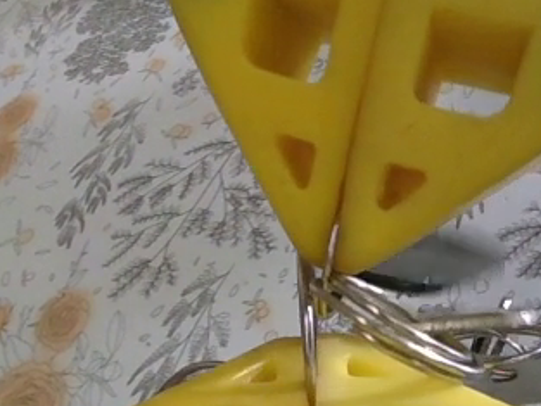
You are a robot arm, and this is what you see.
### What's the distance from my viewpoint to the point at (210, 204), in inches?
Approximately 13.7 inches

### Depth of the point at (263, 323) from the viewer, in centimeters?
Approximately 29.8 centimeters

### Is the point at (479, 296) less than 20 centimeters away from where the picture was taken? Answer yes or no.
No

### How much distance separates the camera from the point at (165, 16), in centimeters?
Approximately 46.7 centimeters

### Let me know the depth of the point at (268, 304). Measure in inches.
Approximately 11.9 inches

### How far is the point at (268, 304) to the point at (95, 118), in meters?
Approximately 0.184 meters

